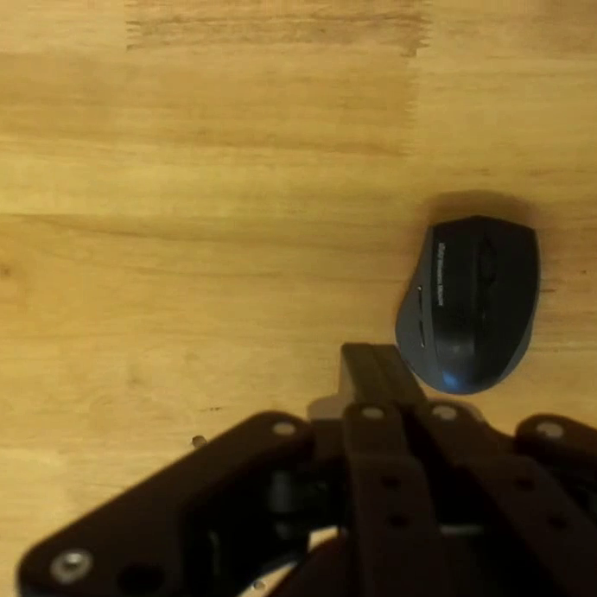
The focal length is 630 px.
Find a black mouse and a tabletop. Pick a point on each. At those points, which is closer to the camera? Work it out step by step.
Black mouse: pixel (478, 298), depth ≈ 30.2 cm
Tabletop: pixel (172, 284), depth ≈ 34.0 cm
Depths: 30.2 < 34.0
Closer to the camera: black mouse
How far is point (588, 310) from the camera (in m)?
0.339
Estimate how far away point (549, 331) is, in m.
0.345
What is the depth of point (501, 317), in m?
0.305
